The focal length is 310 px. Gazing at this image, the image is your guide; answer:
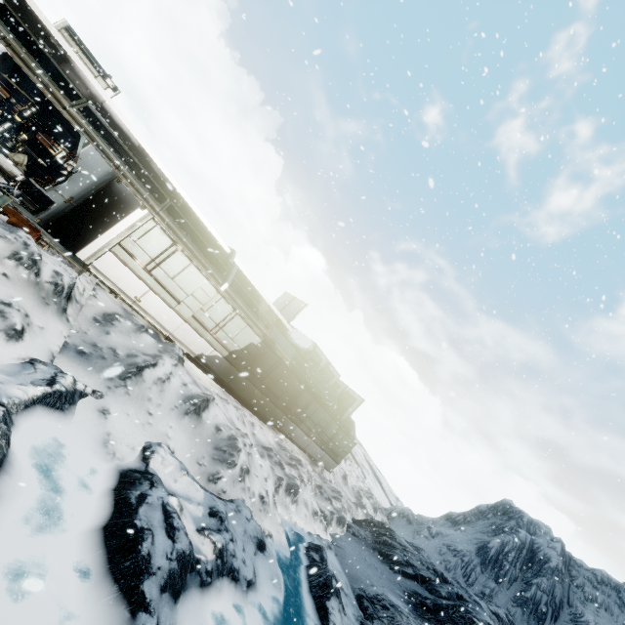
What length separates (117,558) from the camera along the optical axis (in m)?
4.21

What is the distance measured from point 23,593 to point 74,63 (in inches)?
574

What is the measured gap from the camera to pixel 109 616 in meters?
3.74

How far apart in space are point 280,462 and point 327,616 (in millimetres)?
5336

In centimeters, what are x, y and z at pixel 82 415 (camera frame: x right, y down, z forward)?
(-454, 203, 616)

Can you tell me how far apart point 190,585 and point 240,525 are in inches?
110

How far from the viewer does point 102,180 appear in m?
9.77

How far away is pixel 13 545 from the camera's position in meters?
3.69

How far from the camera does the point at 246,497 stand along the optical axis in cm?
891

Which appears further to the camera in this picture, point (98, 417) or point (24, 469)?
point (98, 417)

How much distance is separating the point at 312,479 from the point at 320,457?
17.6 ft

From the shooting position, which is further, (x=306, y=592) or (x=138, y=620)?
(x=306, y=592)

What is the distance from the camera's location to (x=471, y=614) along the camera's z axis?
12.3m

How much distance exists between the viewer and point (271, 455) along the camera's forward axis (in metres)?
12.5

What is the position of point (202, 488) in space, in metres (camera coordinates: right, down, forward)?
(-2.66, 4.27, 7.57)

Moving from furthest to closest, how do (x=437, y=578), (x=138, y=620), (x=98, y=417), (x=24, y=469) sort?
(x=437, y=578) > (x=98, y=417) > (x=24, y=469) > (x=138, y=620)

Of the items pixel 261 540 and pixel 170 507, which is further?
pixel 261 540

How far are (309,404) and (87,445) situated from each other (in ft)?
41.9

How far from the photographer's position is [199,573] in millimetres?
5266

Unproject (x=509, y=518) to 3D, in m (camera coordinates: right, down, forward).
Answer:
(19.05, 19.90, 30.25)

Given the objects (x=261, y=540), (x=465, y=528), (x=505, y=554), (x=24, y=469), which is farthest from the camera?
(x=465, y=528)

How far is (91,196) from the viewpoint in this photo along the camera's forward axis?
9930 millimetres

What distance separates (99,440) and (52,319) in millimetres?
3220
